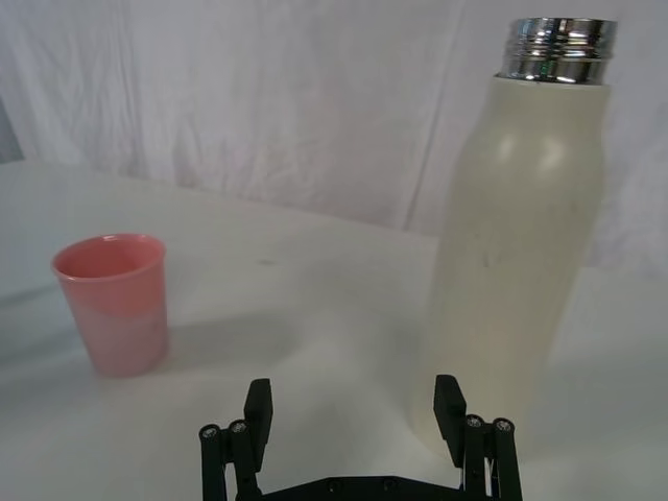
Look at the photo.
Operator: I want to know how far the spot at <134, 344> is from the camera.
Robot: 0.276 m
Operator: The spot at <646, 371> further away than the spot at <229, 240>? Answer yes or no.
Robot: no
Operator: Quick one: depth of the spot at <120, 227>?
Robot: 0.513 m
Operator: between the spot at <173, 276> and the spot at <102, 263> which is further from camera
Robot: the spot at <173, 276>
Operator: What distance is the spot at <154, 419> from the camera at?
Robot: 0.255 m
